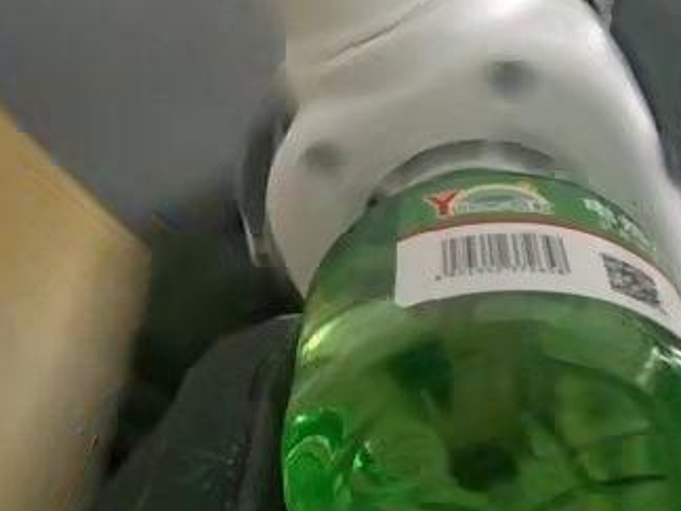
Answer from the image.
(1) Is it the case that the surface at (434,167) is closer to the camera than the surface at (518,181)?
Solution: No.
(2) Estimate how far from the lens the green liquid bottle at (505,417) is. I need it in centimetres. Roughly is fine.
Solution: 7 cm.
(3) Checking: how far is the green liquid bottle at (505,417) from the surface at (511,108), in centimetres? Roughly is fine.
Solution: 5 cm.
(4) Distance of the surface at (511,108) from the lens, in centimetres? Roughly is fine.
Solution: 11 cm.
(5) What's the distance to the surface at (488,291) from the camera position, in centimetres? Roughly is fine.
Solution: 7 cm.
(6) whether the surface at (593,141) is farther from the viewer than the surface at (352,364)
Solution: Yes.
(7) From the camera, how far is the surface at (314,415), in centimetres? Roughly is fine.
Solution: 7 cm.
(8) How far is the surface at (314,415) away from the surface at (434,167), in centimetres? Roughly is fine.
Solution: 5 cm.
